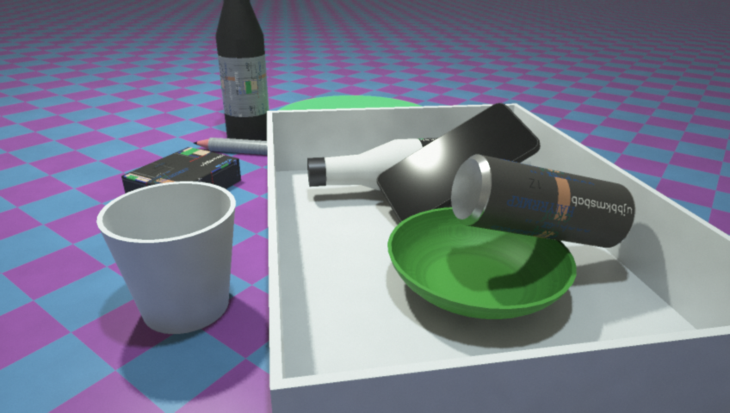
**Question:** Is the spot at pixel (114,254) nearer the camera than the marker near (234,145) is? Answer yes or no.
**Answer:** yes

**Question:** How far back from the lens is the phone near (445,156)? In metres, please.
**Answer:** 0.471 m

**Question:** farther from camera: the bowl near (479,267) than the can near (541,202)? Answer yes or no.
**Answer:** yes

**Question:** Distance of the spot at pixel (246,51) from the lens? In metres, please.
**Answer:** 0.610 m

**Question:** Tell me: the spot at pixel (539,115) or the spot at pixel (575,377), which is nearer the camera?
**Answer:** the spot at pixel (575,377)

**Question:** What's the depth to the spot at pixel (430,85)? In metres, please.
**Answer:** 0.986 m

